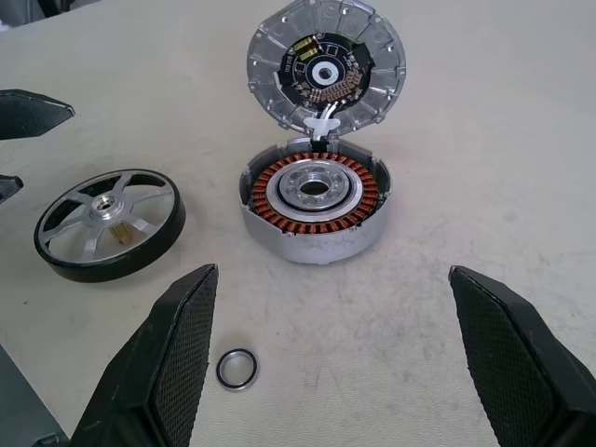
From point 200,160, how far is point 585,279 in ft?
0.854

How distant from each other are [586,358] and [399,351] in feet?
0.264

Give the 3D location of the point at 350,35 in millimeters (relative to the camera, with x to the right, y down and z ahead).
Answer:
(31, -98, 189)

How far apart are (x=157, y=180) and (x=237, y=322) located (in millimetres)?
107

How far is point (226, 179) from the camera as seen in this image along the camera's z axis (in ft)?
0.895

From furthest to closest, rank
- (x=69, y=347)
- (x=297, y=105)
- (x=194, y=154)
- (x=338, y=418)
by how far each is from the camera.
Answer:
1. (x=194, y=154)
2. (x=297, y=105)
3. (x=69, y=347)
4. (x=338, y=418)

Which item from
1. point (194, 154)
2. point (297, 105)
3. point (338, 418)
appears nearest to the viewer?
point (338, 418)

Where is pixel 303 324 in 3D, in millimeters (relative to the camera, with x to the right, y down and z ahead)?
(6, 51, 186)

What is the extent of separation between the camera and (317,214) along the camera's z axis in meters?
0.202

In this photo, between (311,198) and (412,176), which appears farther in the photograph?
(412,176)

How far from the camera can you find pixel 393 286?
195 millimetres

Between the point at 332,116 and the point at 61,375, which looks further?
the point at 332,116

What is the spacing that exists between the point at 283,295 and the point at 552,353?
0.470ft

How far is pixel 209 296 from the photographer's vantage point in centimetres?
9.8

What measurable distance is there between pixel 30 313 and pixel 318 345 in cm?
16.2

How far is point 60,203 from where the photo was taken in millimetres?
222

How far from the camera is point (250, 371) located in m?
0.171

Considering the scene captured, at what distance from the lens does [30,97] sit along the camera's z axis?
0.559ft

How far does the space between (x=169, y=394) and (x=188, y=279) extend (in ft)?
0.105

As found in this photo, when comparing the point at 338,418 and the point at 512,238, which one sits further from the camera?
the point at 512,238

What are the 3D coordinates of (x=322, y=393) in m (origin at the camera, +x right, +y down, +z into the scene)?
(0.014, 0.075, 0.161)

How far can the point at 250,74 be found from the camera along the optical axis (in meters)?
0.209

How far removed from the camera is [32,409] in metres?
0.163
